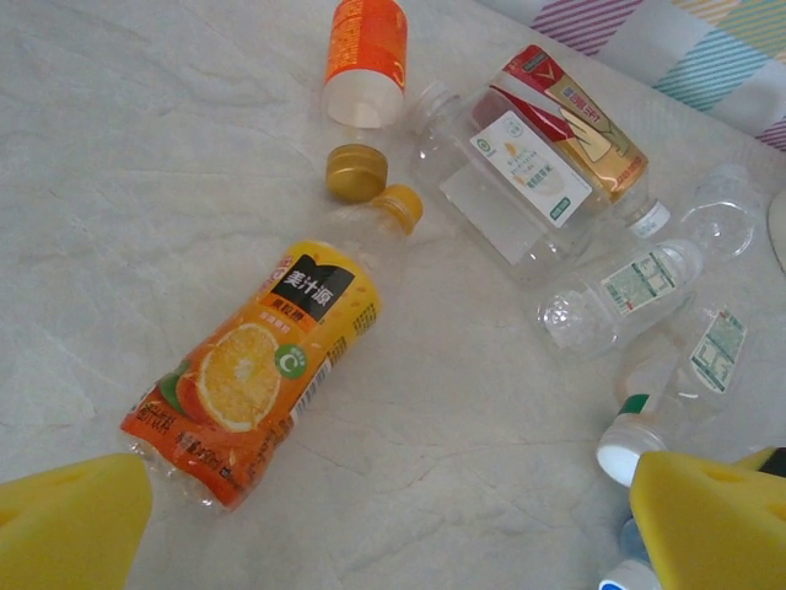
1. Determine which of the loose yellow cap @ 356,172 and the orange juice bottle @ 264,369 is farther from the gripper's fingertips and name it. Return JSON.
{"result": "loose yellow cap"}
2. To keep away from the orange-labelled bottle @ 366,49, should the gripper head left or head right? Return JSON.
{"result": "right"}
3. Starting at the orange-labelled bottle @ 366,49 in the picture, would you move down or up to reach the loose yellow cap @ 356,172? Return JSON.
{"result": "down"}
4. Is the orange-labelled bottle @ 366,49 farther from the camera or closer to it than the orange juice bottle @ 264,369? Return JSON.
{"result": "farther"}
